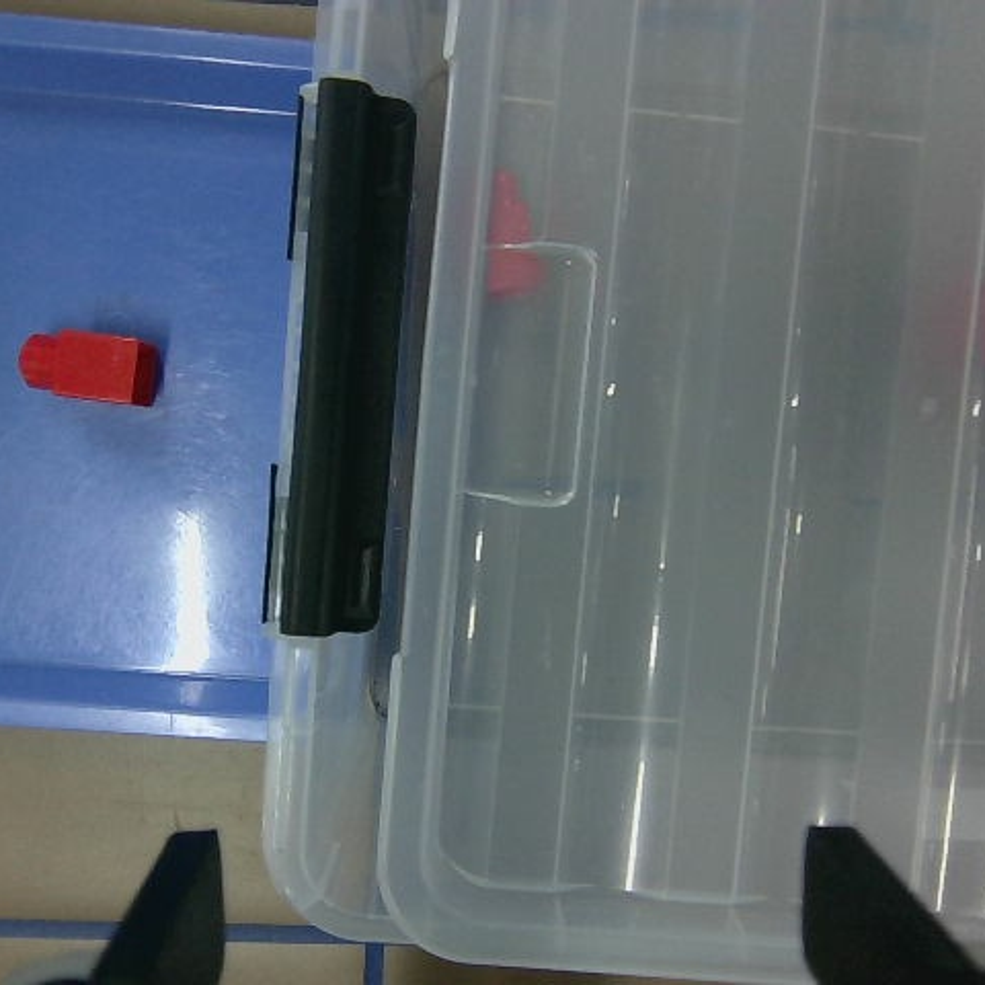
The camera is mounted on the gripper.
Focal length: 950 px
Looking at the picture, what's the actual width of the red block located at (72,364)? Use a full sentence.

Side to side, the width of the red block located at (72,364) is about 31 mm.

